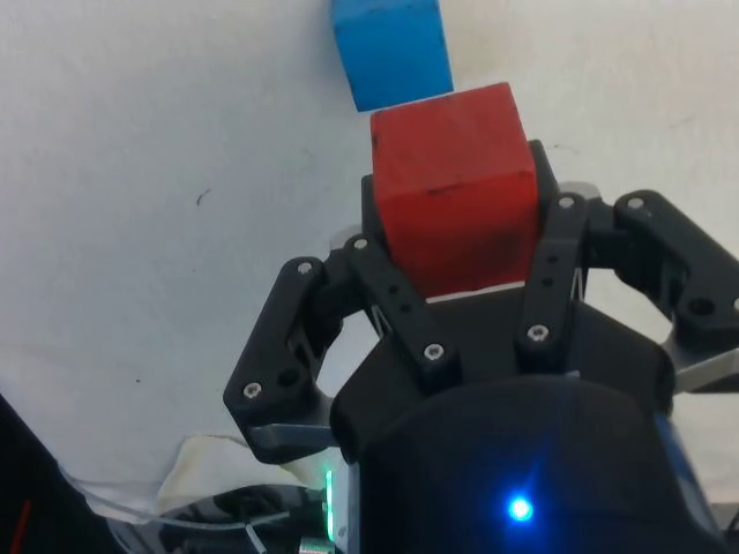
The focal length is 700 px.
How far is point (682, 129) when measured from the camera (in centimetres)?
42.7

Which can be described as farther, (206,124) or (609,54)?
(206,124)

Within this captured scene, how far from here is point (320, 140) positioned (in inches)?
16.76

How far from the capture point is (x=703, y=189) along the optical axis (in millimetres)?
460

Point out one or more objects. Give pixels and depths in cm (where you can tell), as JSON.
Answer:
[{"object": "red cube", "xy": [456, 203]}, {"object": "blue cube", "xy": [390, 51], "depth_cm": 33.4}]

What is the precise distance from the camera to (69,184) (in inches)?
17.56

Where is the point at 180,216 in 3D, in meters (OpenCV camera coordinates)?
(-0.127, -0.048, 0.466)

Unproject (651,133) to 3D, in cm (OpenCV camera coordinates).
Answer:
(17.0, -9.5, 42.9)

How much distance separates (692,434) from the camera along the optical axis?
0.673 metres

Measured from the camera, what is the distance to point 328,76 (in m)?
0.396

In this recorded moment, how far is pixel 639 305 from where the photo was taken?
0.541m

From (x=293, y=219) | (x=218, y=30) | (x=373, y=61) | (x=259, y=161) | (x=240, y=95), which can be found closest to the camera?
(x=373, y=61)

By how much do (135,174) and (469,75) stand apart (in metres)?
0.213

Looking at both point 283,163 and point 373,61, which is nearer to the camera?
point 373,61

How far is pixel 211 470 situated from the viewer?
68.2 centimetres

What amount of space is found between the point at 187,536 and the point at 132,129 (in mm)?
497

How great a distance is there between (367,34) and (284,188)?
0.479 feet

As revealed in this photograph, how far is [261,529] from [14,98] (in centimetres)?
50.3
